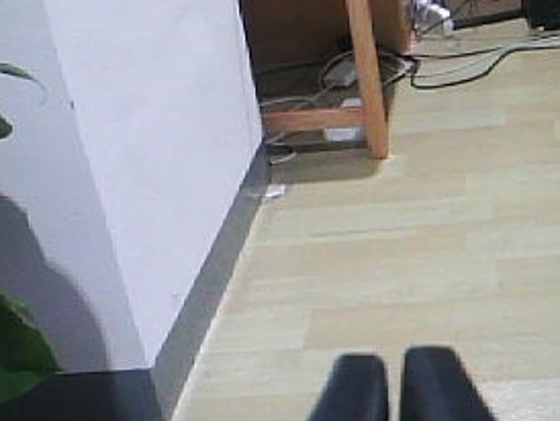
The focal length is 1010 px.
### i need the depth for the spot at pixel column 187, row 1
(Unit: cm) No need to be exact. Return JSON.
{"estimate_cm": 187}

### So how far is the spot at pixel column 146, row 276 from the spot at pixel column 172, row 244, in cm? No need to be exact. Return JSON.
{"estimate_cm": 13}

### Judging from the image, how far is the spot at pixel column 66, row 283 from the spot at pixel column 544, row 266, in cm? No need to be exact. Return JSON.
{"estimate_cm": 85}

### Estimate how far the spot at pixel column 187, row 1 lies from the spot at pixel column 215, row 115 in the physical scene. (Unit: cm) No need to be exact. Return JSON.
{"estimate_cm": 24}

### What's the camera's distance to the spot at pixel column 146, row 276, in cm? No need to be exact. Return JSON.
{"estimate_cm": 158}

